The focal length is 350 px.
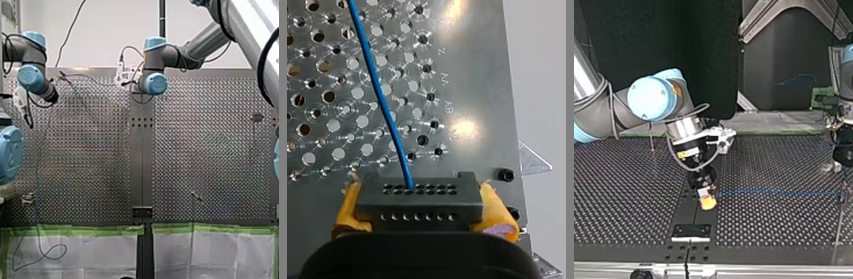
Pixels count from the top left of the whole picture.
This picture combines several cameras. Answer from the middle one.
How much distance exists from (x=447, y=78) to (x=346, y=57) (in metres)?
0.072

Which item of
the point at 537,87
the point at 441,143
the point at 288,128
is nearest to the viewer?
the point at 288,128

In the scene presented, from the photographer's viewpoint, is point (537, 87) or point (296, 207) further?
point (537, 87)

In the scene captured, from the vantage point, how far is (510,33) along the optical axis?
27.7cm

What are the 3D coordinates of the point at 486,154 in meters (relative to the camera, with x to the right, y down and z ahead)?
(0.044, 0.011, 0.261)

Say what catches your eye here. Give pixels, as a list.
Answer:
- blue cable (378,97)
- connector (420,197)

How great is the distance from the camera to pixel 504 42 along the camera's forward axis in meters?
0.259

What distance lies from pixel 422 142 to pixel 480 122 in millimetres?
45

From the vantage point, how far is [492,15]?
0.841 ft

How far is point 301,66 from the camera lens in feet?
0.761

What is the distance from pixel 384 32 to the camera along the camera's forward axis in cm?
24.1

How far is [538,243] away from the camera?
0.303 metres

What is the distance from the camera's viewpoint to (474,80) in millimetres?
256

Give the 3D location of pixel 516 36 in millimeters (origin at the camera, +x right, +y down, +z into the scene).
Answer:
(70, -80, 278)

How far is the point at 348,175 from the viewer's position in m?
0.242

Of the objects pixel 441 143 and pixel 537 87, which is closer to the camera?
pixel 441 143

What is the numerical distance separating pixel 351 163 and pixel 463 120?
8.6 cm

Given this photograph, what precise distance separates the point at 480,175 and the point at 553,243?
0.344ft
